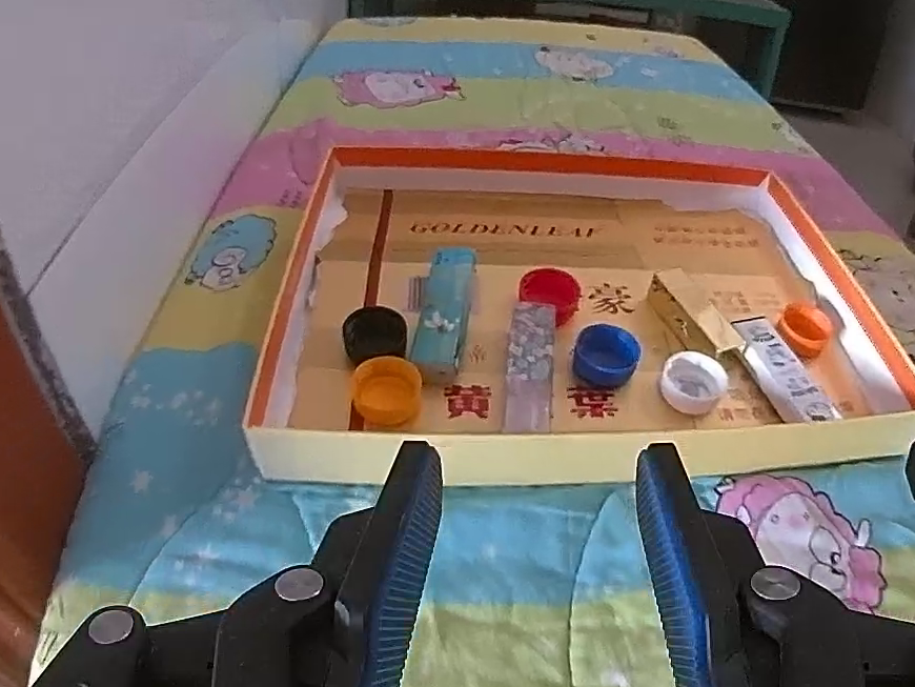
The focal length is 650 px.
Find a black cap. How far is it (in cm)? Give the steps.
Pixel: (374, 331)
Opposite edges: (342, 340), (406, 326)
Apparent size = √((406 - 342)² + (340 - 326)²) = 66 px
True size ≈ 3.0 cm
Distance = focal length × true size / apparent size = 650 × 3.0 / 66 = 29.5 cm
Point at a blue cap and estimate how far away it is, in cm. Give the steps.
Pixel: (606, 356)
Opposite edges: (572, 348), (634, 371)
Apparent size = √((634 - 572)² + (371 - 348)²) = 66 px
True size ≈ 3.1 cm
Distance = focal length × true size / apparent size = 650 × 3.1 / 66 = 30.5 cm
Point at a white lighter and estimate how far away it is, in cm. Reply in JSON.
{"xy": [788, 377], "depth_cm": 29.7}
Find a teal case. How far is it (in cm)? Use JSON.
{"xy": [443, 319], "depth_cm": 29.8}
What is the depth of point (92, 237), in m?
0.24
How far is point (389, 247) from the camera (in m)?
0.36
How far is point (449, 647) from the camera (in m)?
0.19
